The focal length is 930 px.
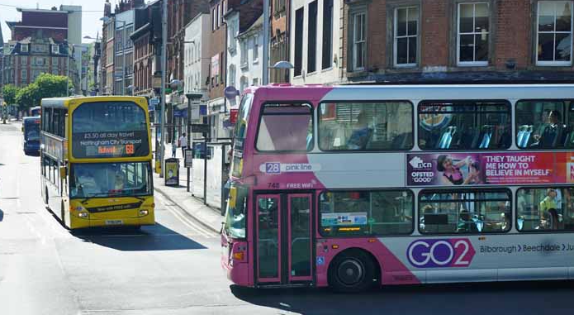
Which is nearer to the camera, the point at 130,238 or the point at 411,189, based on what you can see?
the point at 411,189

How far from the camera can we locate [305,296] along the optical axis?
53.1 feet

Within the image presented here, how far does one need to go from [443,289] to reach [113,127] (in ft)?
36.8

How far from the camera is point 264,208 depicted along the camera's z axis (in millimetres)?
15893

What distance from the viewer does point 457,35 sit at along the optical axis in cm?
2905

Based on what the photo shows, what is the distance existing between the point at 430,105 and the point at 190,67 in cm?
6189

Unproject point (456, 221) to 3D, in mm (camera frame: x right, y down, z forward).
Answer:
(2981, 1134, 16409)

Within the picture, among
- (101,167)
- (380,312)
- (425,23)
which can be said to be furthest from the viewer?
(425,23)

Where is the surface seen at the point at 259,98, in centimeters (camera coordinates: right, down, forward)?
(-46, -99, 1577)

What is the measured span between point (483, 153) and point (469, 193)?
0.75 metres

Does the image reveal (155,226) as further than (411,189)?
Yes

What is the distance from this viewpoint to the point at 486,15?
28.8m

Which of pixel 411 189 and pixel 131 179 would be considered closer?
pixel 411 189

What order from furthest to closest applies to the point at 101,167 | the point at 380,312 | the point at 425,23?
the point at 425,23 → the point at 101,167 → the point at 380,312

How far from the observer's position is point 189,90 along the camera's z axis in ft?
247

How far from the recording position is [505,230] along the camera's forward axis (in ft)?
54.1

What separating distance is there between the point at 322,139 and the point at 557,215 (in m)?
4.52

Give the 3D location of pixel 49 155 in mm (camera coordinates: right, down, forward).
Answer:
(-7773, -54, 30523)

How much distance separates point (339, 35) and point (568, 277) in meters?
18.2

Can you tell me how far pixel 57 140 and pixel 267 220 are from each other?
43.5ft

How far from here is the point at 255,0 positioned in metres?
55.1

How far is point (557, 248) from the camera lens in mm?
16650

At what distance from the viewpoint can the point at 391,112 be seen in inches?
634
